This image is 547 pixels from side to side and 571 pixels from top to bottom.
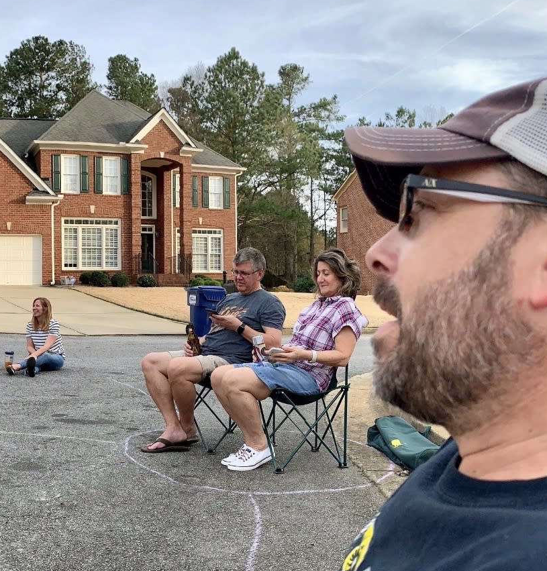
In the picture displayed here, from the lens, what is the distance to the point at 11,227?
3023 centimetres

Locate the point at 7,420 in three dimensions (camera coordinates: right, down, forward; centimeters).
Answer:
(-232, 117, 647)

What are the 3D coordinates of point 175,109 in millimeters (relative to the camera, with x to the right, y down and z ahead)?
(-6360, -11424, 48995)

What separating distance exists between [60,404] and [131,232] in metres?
26.1

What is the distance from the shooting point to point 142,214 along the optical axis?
3511cm

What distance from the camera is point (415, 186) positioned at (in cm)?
119

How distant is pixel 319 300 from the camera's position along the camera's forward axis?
5.43 m

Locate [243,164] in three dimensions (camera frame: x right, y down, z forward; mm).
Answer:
(-1697, -7021, 43305)

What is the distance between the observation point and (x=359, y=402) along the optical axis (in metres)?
7.86

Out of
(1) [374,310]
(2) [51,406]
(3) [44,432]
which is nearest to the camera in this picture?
(3) [44,432]

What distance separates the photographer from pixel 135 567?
3253 mm

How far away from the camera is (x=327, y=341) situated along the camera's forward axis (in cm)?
524

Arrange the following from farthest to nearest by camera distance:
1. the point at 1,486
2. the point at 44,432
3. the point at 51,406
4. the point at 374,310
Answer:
the point at 374,310 → the point at 51,406 → the point at 44,432 → the point at 1,486

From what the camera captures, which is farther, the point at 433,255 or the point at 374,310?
the point at 374,310

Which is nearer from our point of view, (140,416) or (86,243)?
(140,416)

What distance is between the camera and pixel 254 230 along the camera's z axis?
150 ft

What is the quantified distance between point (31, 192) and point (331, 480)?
92.3ft

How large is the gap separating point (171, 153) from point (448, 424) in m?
33.2

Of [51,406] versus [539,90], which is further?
[51,406]

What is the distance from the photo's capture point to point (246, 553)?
349cm

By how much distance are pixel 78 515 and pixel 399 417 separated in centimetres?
242

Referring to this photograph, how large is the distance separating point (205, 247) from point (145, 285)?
4598mm

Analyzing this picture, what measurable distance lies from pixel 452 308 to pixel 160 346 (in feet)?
42.4
